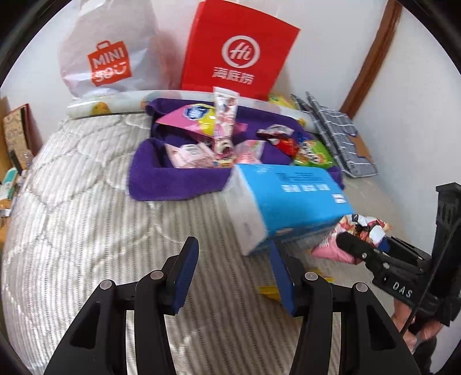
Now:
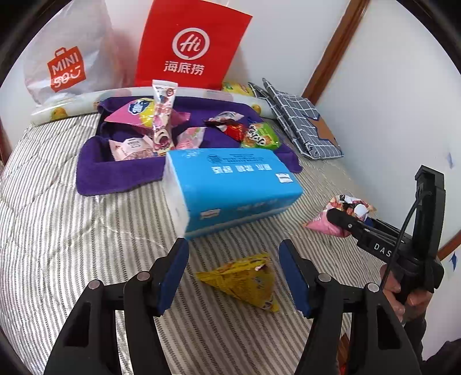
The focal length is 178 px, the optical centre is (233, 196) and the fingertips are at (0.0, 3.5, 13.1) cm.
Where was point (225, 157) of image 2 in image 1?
[291, 175]
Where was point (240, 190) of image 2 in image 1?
[308, 210]
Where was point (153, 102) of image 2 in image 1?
[213, 110]
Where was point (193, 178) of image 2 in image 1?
[268, 195]
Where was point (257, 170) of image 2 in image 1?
[319, 190]
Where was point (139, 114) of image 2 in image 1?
[197, 120]
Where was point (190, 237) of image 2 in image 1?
[254, 252]
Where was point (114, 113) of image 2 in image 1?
[167, 115]
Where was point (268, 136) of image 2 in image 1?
[321, 154]
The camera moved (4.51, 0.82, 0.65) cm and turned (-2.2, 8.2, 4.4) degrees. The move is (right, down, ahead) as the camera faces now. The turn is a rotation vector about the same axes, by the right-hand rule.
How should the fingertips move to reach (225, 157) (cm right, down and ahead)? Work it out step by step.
Same point in image 1: (291, 175)
Lens distortion: too large to triangulate
Depth: about 19.6 cm
Right of the camera: about -1.0 cm
Down from the camera: about -4.4 cm
Offset = (right, down, depth) - fingertips = (-1.0, -4.4, 19.6) - (0.0, 3.5, 13.1) = (-1.0, -7.9, 6.5) cm
Would the fingertips close on that exact spot? no
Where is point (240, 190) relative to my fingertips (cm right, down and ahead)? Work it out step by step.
Same point in image 1: (308, 210)
Lens distortion: too large to triangulate
Depth: about 17.4 cm
Right of the camera = (x - centre x) * depth / focal length = (240 - 233) * 17.4 / 178 = 0.7 cm
Down from the camera = (y - centre y) * depth / focal length = (190 - 196) * 17.4 / 178 = -0.6 cm
Offset = (right, down, depth) - fingertips = (0.7, -0.6, 17.4) - (0.0, 3.5, 13.1) = (0.7, -4.1, 4.3) cm
Would the fingertips close on that exact spot? no
